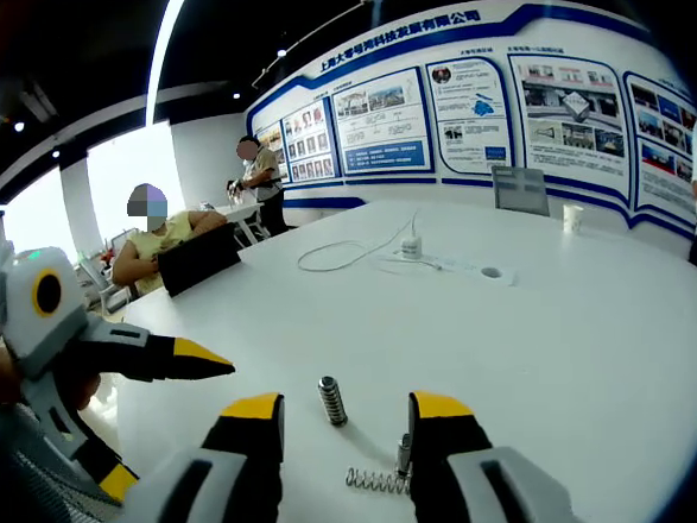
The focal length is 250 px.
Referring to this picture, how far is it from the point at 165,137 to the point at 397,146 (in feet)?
12.863

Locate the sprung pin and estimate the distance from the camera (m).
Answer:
(333,399), 0.171 m

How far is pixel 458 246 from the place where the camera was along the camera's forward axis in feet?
1.761

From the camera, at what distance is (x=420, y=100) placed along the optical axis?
1902mm

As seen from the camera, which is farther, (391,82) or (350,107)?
(350,107)

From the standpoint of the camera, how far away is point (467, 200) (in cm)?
204.4

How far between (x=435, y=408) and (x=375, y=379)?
0.167 meters

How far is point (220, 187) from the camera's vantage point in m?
4.106

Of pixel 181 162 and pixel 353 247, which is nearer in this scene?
pixel 353 247

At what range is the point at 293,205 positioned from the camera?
13.378ft

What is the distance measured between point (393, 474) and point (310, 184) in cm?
370.0

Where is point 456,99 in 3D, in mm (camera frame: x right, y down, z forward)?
(916, -1404, 1664)

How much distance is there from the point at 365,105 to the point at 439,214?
2160mm

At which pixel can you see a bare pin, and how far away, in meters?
(404,454), 0.115 meters

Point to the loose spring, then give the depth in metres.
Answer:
(376, 478), 0.132 metres

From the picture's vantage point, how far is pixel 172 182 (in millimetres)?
3429

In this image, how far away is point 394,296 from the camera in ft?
1.244

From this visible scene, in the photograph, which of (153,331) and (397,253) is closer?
(153,331)

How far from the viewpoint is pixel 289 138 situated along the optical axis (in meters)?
3.462

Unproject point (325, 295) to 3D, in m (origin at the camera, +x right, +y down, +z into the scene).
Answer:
(-0.038, 0.057, 0.416)
